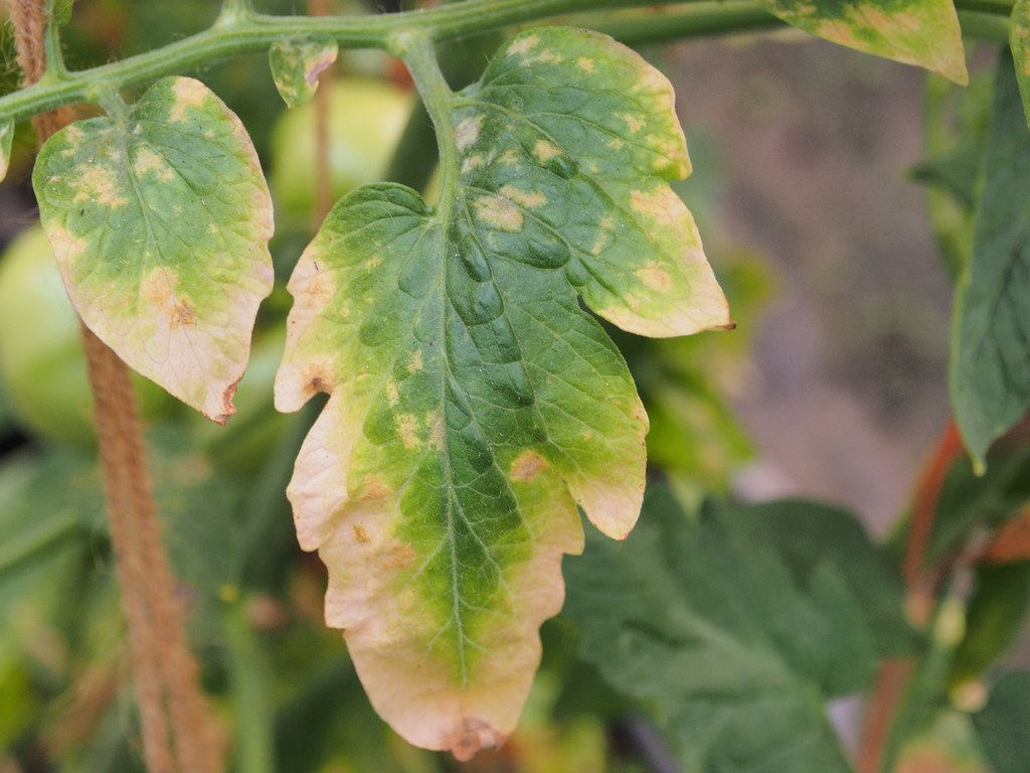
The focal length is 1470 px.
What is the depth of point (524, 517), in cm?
15.6
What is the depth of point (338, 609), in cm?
15.4
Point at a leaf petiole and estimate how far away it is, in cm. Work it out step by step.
Pixel: (434, 106)
Edges: (415, 32), (448, 215)
Size in pixels = sqrt((448 - 415)**2 + (215 - 32)**2) = 186 px
Physical size ~ 2.1 cm
Depth = focal length * physical size / size in pixels = 1470 * 2.1 / 186 = 16.6 cm
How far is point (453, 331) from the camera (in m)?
0.155
